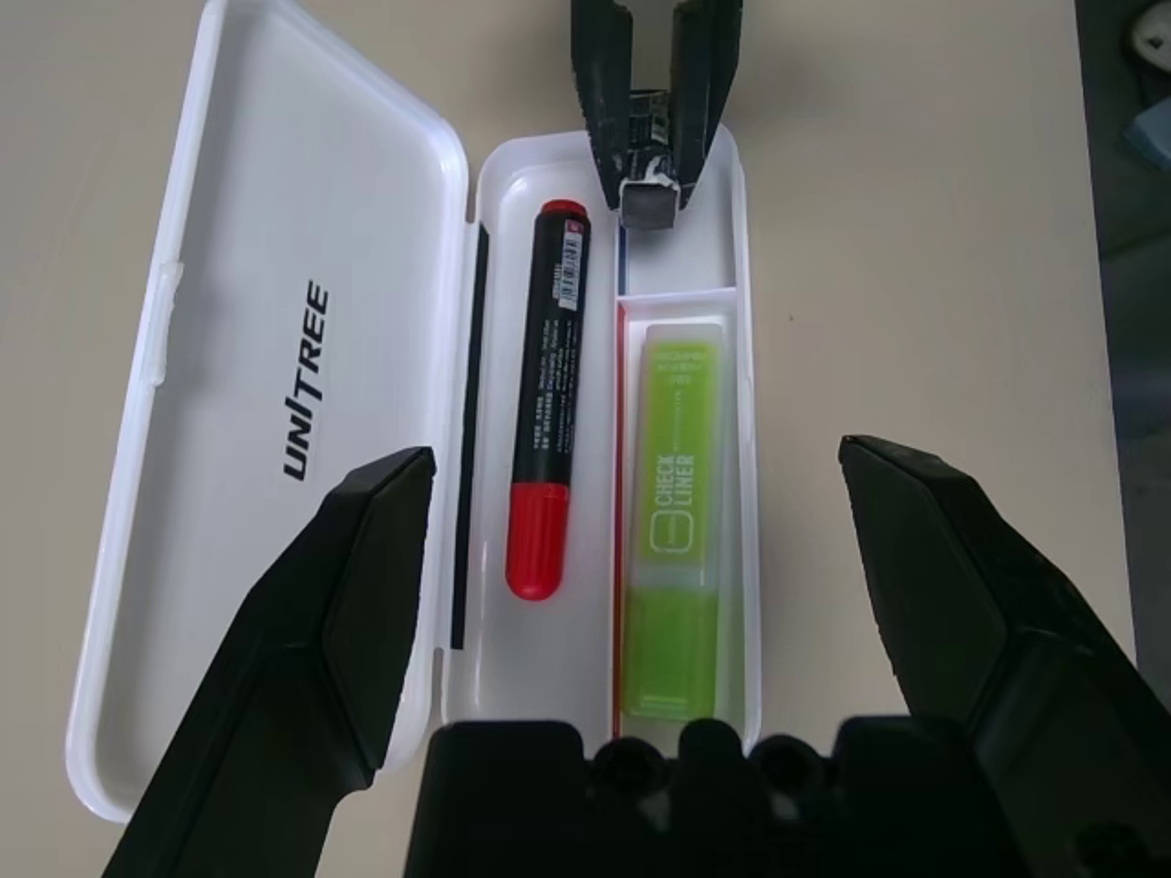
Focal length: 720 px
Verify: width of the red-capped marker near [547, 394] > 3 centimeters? No.
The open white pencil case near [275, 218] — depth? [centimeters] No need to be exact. 19
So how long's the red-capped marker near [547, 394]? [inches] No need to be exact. 5
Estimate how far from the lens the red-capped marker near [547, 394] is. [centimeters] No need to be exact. 22
